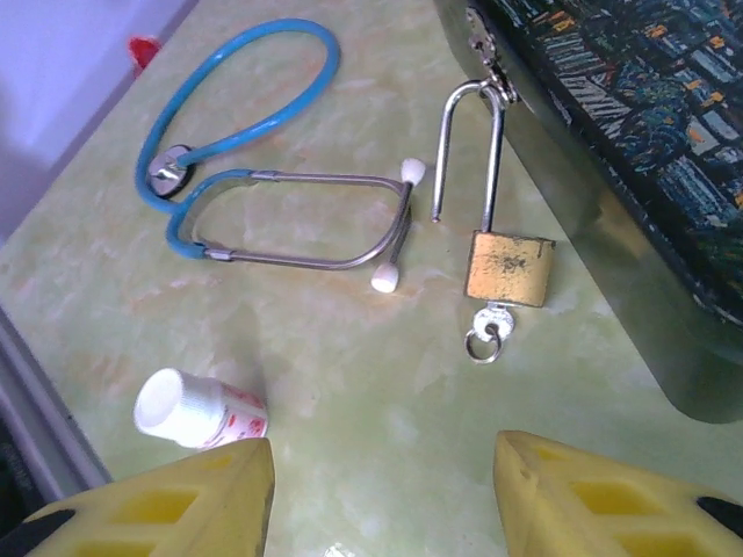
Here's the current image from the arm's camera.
In the frame, the brass padlock relative to the blue-tubed stethoscope is on the right.
If the robot picked up the small white cylinder, it would carry it to the brass padlock by moving it to the right in the frame.
Relative to the key near (488,330), the small white cylinder near (192,409) is, in the camera's directions, 0.115 metres left, 0.030 metres down and 0.007 metres back.
Which way the starry-night tin near (627,138) moves to reach the blue-tubed stethoscope, left or right in the image: left.
For the brass padlock versus the small white cylinder in the camera frame, the vertical direction is up.
